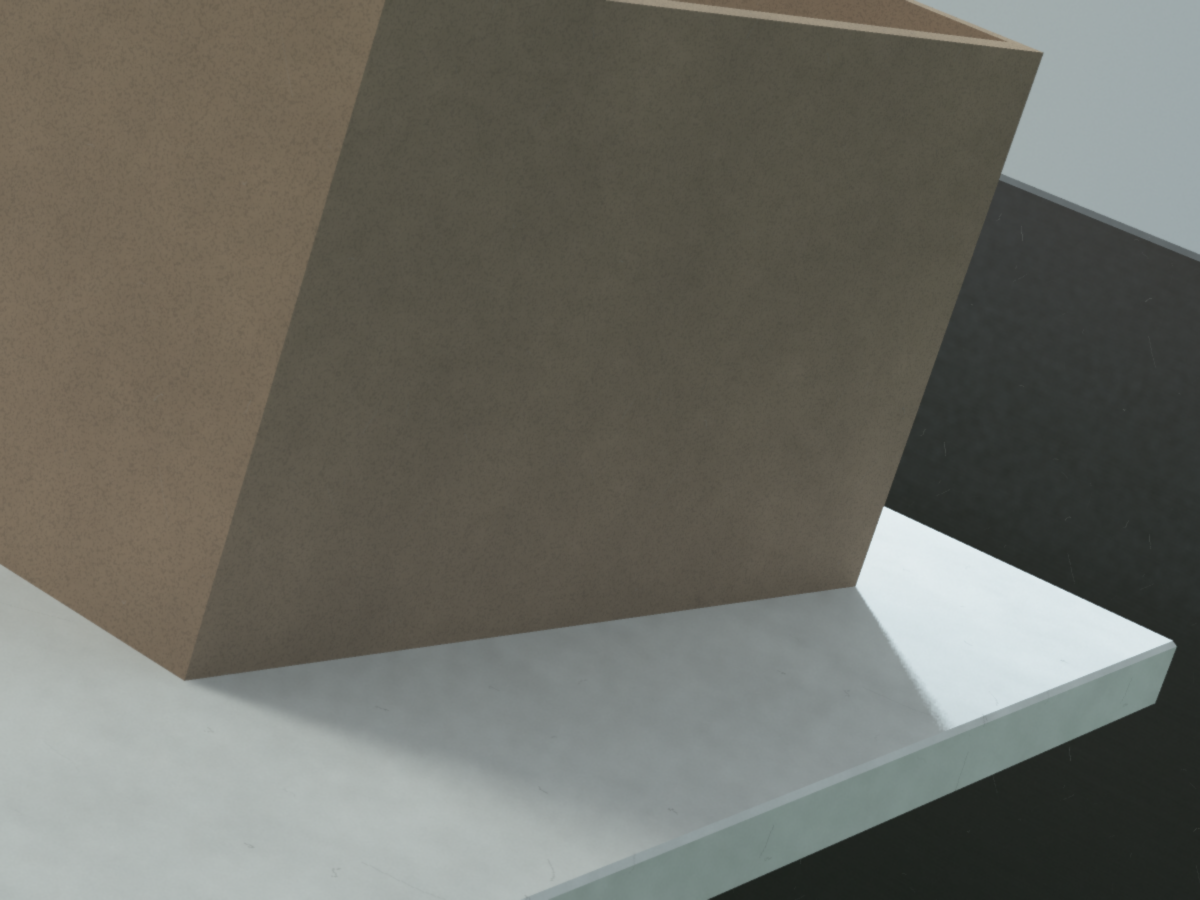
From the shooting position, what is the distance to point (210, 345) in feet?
3.160

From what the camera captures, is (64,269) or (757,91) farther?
(757,91)

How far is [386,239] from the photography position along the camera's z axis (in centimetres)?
96.4

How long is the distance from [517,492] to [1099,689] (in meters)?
0.315

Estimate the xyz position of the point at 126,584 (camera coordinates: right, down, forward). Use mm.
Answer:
(-143, 41, 987)

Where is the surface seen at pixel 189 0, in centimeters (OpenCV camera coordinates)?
(-12.1, -13.2, 96.3)

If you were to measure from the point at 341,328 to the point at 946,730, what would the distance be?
11.90 inches

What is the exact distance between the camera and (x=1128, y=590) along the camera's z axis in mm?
1593

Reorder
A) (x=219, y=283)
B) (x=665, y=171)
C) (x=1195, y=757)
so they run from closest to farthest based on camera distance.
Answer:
(x=219, y=283) → (x=665, y=171) → (x=1195, y=757)

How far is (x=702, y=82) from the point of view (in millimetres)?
1057

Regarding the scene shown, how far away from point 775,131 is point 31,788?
14.57 inches

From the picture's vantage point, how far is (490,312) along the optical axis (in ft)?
3.343

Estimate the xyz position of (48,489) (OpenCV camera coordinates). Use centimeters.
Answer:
(-16.9, 1.2, 100.5)

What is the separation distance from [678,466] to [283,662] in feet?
0.630

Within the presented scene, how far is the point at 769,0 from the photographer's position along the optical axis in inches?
50.49

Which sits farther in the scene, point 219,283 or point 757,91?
point 757,91

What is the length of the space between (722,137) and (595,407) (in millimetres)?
98

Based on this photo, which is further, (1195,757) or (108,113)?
(1195,757)

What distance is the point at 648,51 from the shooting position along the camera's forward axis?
1027mm

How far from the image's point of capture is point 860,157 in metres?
1.152

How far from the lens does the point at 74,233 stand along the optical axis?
0.994 meters

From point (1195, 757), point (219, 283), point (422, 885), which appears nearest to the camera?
point (422, 885)

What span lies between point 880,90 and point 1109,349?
473mm
